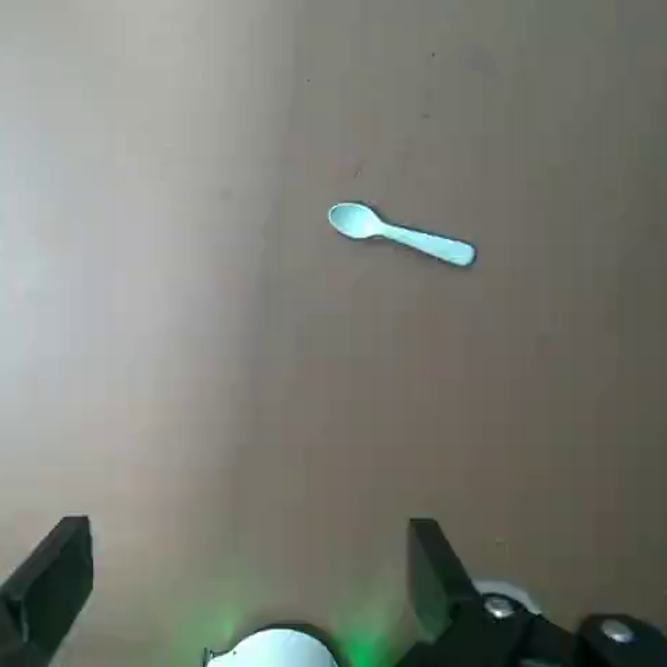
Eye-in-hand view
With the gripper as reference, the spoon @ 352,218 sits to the right.
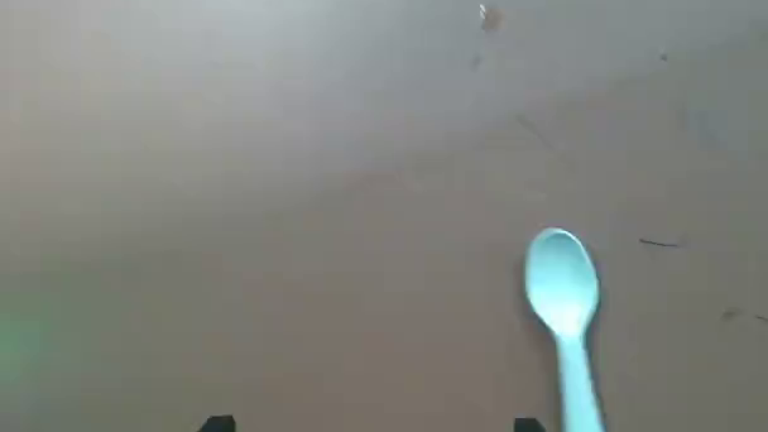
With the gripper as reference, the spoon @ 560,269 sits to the right.
